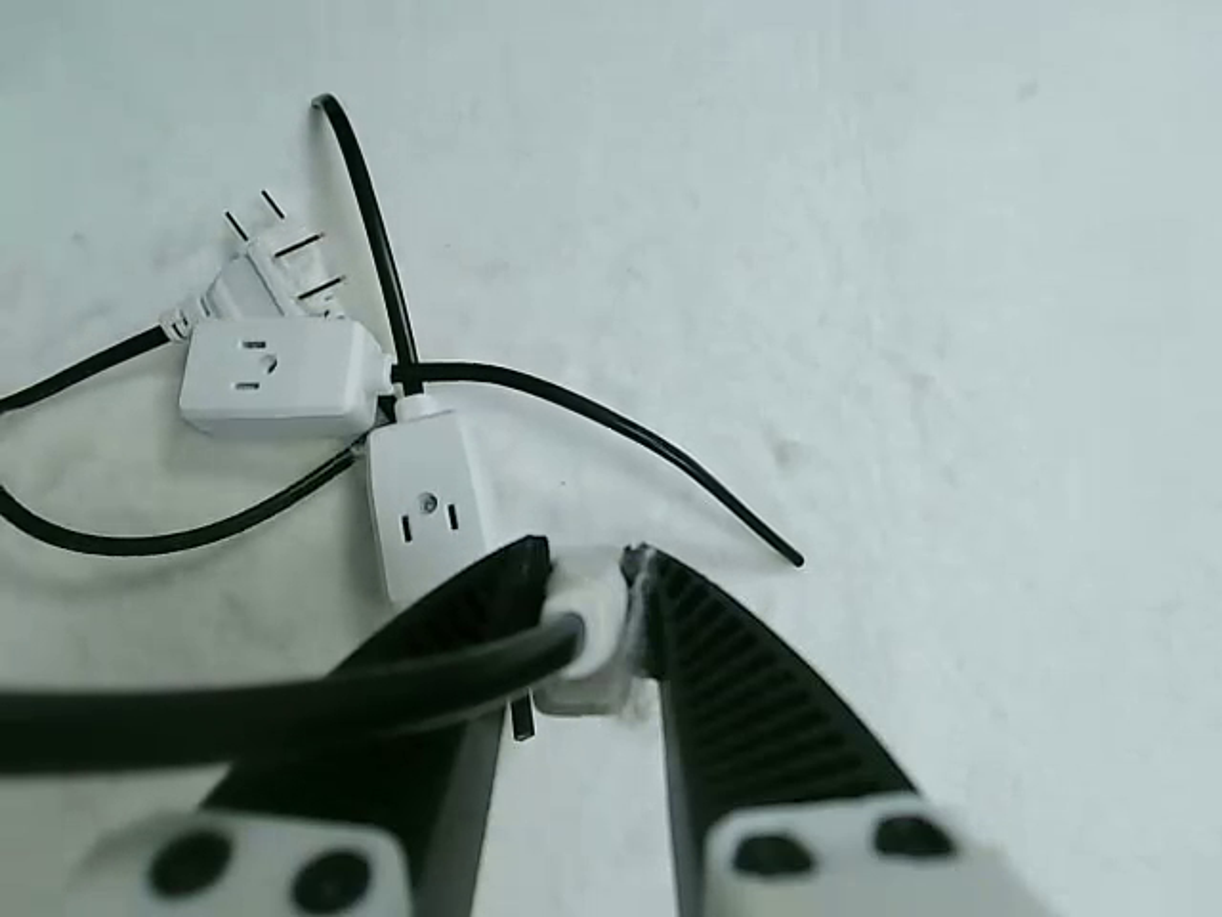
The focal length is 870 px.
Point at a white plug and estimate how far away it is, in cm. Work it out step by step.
Location: (422, 482)
Edge pixels: (374, 508), (477, 488)
Span in the image = sqrt((477 - 374)^2 + (508 - 488)^2) = 105 px
Actual span: about 2.7 cm
Depth = focal length * actual span / span in the image = 870 * 2.7 / 105 = 22.4 cm
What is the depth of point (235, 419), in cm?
23.2
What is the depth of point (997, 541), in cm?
23.4
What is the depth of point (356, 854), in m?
0.07
